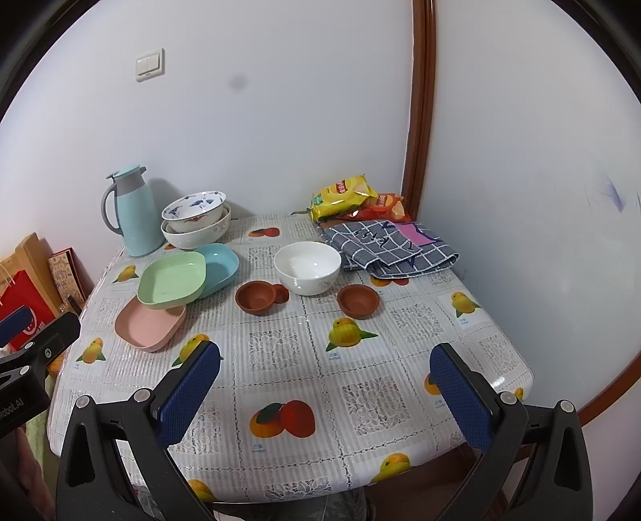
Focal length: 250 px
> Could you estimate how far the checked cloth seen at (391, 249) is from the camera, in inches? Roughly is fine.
I'd say 21 inches.
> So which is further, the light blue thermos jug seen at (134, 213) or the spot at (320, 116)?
It would be the spot at (320, 116).
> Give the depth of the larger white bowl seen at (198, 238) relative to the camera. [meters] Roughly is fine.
Close to 0.51 meters.
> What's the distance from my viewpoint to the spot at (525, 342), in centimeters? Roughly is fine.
The depth is 41 centimeters.
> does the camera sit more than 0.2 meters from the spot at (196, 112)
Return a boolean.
true
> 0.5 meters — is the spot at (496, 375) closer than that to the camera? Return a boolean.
true
